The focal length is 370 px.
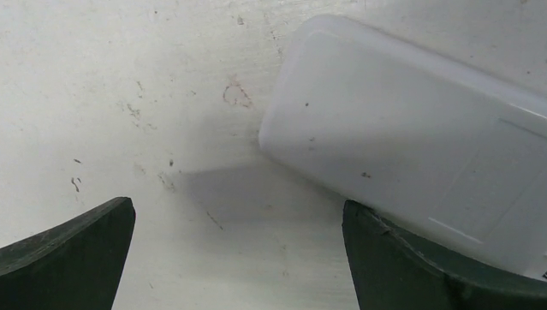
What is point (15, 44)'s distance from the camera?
176mm

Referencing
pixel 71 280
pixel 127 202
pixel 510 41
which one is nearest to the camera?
pixel 71 280

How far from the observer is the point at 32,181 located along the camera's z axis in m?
0.210

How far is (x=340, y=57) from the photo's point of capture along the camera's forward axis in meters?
0.115

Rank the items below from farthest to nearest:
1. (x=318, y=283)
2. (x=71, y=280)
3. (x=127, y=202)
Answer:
(x=318, y=283) > (x=127, y=202) > (x=71, y=280)

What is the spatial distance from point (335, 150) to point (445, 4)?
5.6cm

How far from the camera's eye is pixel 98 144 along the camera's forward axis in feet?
0.599

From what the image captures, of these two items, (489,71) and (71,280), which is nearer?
(71,280)

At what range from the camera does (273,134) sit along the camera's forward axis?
5.17 inches

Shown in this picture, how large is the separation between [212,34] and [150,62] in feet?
0.107

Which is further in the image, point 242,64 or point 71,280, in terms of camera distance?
point 242,64

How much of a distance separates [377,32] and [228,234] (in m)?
0.111

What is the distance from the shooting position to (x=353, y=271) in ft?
0.433

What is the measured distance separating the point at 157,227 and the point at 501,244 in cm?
15.1

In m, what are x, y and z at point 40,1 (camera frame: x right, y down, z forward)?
(-0.106, -0.070, 0.162)

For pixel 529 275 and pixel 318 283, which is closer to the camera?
pixel 529 275

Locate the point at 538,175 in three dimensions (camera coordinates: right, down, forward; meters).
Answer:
(0.076, 0.006, 0.111)

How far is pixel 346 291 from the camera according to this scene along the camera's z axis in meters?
0.169

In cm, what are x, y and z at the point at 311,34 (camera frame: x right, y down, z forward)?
(1.1, -3.7, 11.6)

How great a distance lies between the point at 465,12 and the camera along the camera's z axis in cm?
11.7

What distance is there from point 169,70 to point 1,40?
3.89 inches

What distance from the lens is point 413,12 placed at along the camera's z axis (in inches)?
4.76
